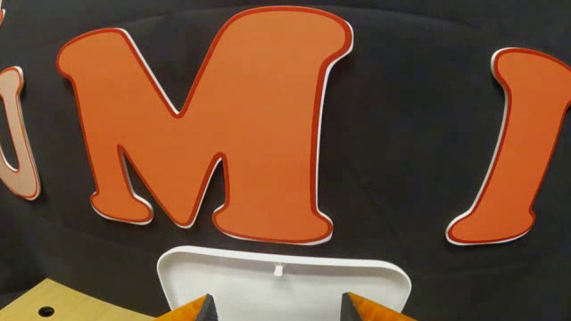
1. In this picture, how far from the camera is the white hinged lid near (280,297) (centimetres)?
Approximately 18.2 cm.
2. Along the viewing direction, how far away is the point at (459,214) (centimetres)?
Around 29.8 cm.
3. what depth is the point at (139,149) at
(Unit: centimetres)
That's 29.8 cm.
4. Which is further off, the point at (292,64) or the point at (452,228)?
It would be the point at (452,228).
